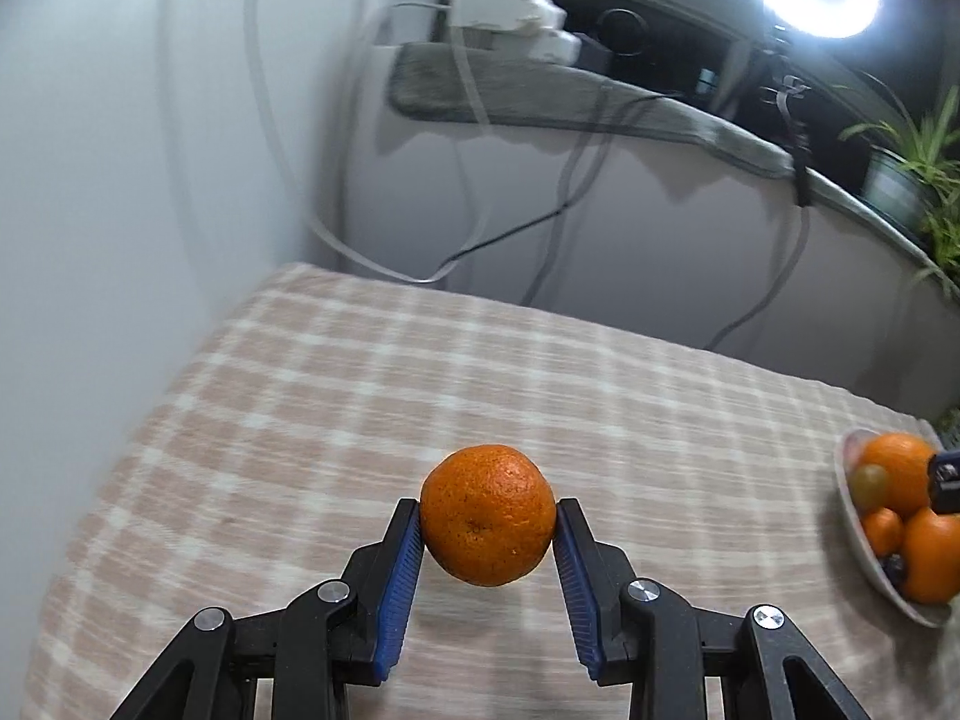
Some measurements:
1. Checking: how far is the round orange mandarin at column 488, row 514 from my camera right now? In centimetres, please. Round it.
Roughly 10 cm.
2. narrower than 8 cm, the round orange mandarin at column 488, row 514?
Yes.
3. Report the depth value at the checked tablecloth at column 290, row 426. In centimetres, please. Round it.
Roughly 20 cm.
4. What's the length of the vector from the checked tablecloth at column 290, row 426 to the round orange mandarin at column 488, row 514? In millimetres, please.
Roughly 143 mm.
